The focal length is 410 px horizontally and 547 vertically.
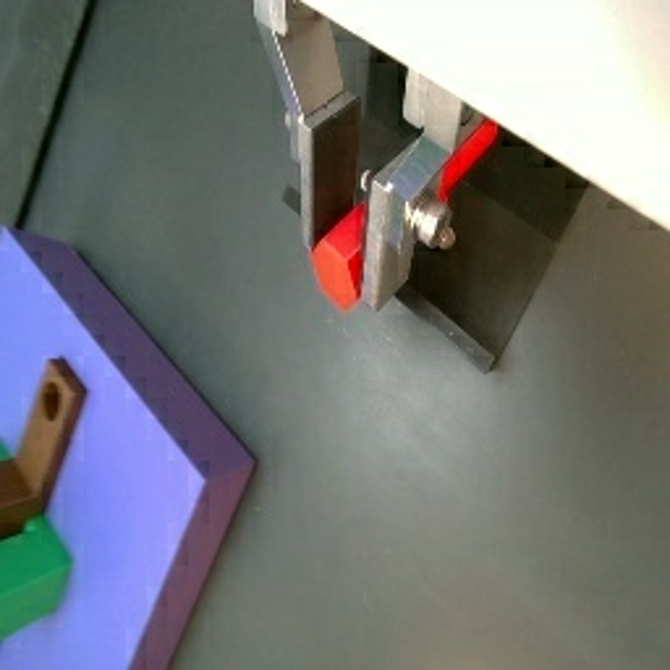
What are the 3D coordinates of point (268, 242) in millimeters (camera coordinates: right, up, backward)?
(-39, 48, -274)

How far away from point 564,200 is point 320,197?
0.391 feet

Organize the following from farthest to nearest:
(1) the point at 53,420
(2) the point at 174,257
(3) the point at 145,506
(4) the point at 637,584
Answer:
(2) the point at 174,257 > (1) the point at 53,420 > (3) the point at 145,506 > (4) the point at 637,584

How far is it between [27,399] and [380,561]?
0.256 meters

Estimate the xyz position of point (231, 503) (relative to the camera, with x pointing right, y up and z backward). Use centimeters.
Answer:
(-6.2, -8.0, -26.4)

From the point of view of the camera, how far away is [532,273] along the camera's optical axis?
0.204 metres

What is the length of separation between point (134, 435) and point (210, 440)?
4.4 centimetres

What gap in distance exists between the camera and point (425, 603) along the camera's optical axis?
226 millimetres

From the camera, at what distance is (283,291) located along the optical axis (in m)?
0.268

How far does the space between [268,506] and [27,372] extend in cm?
18.6

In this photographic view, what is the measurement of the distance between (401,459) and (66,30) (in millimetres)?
381

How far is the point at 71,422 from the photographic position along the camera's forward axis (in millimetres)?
261

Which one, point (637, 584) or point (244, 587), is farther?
point (244, 587)

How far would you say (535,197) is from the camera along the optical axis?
0.196m

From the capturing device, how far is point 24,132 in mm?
358

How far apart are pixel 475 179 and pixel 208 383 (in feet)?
0.652

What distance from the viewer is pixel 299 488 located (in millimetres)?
259

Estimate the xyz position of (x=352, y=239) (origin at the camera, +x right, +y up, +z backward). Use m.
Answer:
(0.009, 0.028, -0.154)

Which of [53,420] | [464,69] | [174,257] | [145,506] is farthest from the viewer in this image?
[174,257]

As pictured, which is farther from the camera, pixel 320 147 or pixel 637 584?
pixel 637 584

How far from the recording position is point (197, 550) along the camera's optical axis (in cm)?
25.1

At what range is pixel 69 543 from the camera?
264mm

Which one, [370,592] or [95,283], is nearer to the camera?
[370,592]
